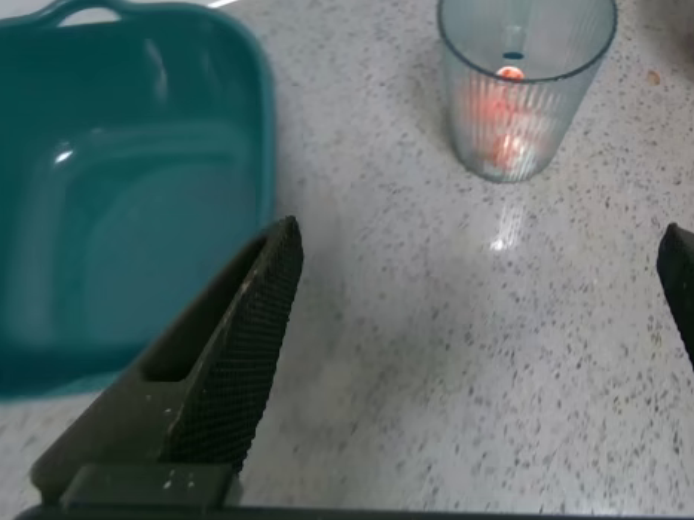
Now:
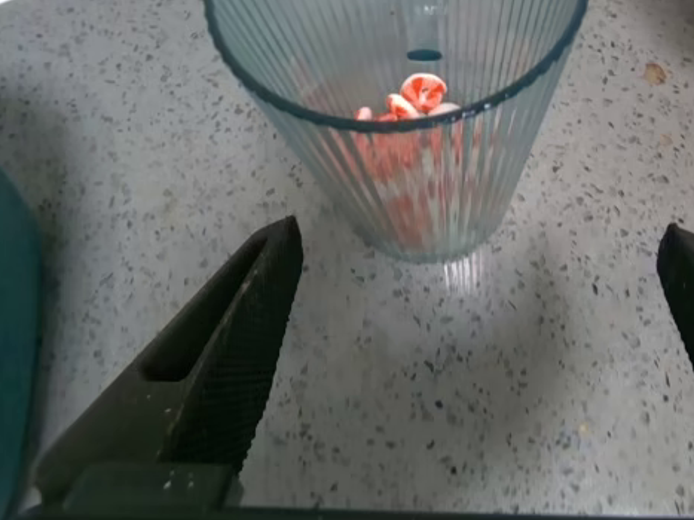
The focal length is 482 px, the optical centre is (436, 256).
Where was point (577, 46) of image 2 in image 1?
[606, 56]
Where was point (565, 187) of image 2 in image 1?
[591, 144]
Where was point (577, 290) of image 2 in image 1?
[595, 204]
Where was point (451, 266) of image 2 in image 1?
[518, 186]
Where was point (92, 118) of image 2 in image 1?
[286, 82]
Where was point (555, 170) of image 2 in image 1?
[585, 133]
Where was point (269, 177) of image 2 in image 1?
[403, 127]
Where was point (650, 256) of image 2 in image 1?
[641, 187]
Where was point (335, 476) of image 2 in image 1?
[446, 299]
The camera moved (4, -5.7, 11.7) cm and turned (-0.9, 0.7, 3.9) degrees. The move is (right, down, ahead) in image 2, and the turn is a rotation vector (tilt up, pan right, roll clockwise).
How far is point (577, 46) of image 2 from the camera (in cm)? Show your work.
In image 1: (606, 56)
Lens distortion: small
Without the rotation = (606, 56) rotated by (0.9, -0.7, -3.9) degrees = (586, 37)
Parallax in x = 586 - 577 = 9 px, too small to triangulate
Depth ≈ 22.0 cm
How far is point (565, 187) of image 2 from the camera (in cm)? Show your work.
In image 1: (591, 144)
Lens distortion: small
Without the rotation = (591, 144) rotated by (0.9, -0.7, -3.9) degrees = (577, 126)
Parallax in y = 126 - 187 = -61 px
Pixels from centre = 126 - 256 = -130 px
Depth = (focal length * move down - pixels from centre * move ahead) / parallax = (482 * (-5.7) - (-130) * 11.7) / (-61) = (-2747.4 - (-1521)) / (-61) = -1226.4 / (-61) = 20.1 cm
